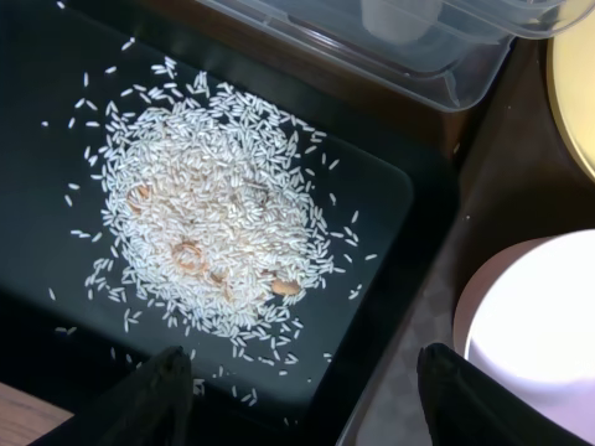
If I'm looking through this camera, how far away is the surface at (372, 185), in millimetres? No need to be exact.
about 219 millimeters
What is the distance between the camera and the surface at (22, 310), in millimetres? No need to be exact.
about 226 millimeters
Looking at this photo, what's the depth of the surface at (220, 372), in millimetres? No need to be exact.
about 230 millimeters
